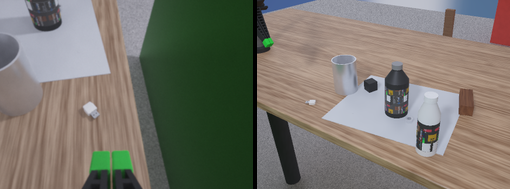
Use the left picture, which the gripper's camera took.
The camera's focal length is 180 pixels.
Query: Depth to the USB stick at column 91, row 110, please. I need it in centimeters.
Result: 30 centimeters.
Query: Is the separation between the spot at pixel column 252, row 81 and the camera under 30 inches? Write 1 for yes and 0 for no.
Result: 1
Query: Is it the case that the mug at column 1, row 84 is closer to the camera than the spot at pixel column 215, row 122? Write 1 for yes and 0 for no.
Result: 1
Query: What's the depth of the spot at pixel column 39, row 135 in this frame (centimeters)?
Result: 28 centimeters.
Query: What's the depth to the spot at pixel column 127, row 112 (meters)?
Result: 0.32 meters.
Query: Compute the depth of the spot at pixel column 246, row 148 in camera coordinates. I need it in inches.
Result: 20 inches.
